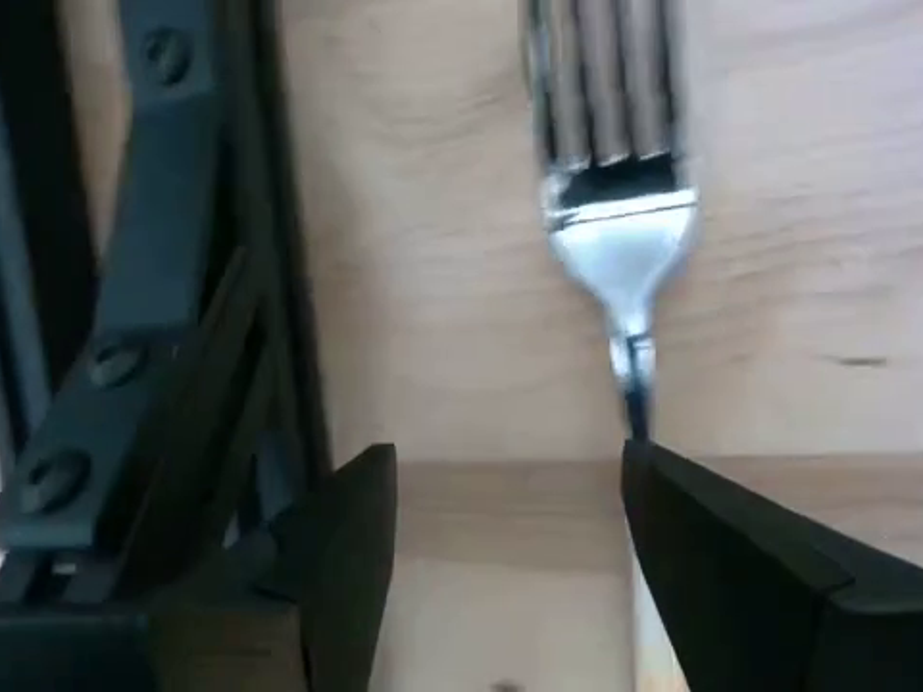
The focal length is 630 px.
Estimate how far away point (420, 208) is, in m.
0.115
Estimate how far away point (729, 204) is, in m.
0.103
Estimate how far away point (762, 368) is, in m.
0.106
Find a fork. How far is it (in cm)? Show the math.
Pixel: (614, 193)
Endpoints: (545, 224), (696, 207)
Size in pixels = √((696 - 545)² + (224 - 207)²) = 152 px
Real size ≈ 2.5 cm
Depth = focal length · real size / size in pixels = 630 · 2.5 / 152 = 10.4 cm
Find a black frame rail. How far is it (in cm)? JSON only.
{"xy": [114, 289], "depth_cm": 8.7}
